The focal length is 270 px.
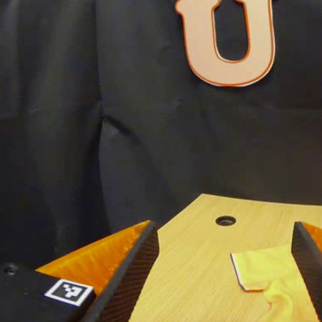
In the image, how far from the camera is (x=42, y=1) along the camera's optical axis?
61.7cm

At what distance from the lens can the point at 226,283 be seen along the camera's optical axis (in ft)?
1.56

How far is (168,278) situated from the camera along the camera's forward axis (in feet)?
1.70

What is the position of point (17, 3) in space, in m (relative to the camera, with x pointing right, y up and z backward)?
(-0.449, 0.456, -0.561)

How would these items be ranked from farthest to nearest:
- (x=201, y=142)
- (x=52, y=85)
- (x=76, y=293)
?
1. (x=201, y=142)
2. (x=52, y=85)
3. (x=76, y=293)

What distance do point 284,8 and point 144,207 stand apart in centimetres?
81.1

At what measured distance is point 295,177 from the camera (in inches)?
26.65

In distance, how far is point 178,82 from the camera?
777 millimetres

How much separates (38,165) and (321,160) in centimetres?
76.6

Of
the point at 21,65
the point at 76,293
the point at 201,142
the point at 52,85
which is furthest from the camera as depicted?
the point at 201,142

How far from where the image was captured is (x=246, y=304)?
0.41 meters

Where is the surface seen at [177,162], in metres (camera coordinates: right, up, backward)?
(0.052, -0.005, -0.866)

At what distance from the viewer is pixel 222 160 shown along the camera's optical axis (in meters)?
0.79

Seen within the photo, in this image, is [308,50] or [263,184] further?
[263,184]

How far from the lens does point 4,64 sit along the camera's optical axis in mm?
585

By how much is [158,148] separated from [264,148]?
331mm

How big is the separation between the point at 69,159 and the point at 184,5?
0.62 meters

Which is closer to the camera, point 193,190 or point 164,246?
point 164,246

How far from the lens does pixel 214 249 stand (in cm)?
59.0

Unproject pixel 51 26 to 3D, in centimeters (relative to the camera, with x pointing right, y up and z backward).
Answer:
(-35.7, 42.4, -66.7)

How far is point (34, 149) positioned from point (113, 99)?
1.037 ft

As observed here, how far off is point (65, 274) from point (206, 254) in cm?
52.2
